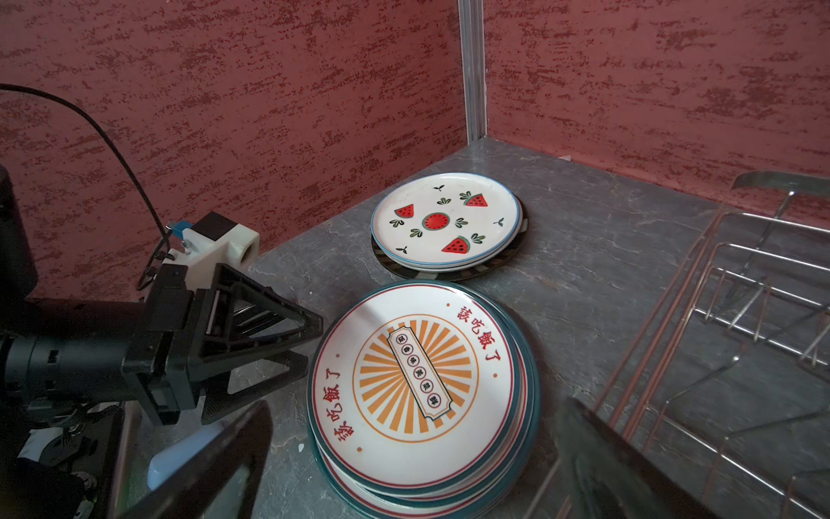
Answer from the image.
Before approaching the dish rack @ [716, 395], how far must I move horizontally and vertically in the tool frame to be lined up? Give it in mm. Move the gripper 245 millimeters to the right and 111 millimeters down.
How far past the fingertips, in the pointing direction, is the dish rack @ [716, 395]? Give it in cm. Approximately 9 centimeters.
